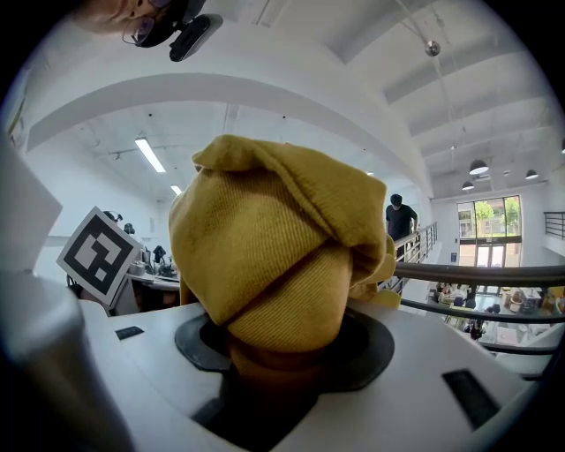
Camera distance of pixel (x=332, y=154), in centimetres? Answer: 368.1 centimetres from the camera.
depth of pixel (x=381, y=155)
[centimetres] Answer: The depth is 136.9 centimetres.
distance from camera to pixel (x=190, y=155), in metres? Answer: That's 2.615 metres.
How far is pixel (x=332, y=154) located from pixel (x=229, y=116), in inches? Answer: My estimate is 121.1 inches.
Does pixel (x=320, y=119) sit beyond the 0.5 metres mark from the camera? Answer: Yes.
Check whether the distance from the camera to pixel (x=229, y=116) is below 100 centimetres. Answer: No.
